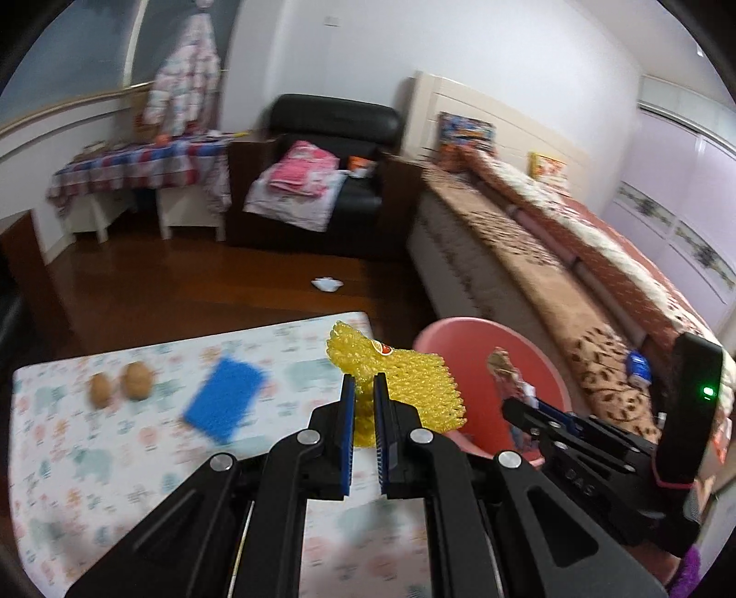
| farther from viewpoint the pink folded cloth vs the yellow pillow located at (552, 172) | The yellow pillow. |
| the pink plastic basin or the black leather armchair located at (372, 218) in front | The pink plastic basin. |
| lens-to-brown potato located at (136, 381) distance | 8 inches. |
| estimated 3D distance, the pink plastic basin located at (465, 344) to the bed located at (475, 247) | 22 inches. |
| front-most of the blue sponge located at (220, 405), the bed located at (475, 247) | The blue sponge. |
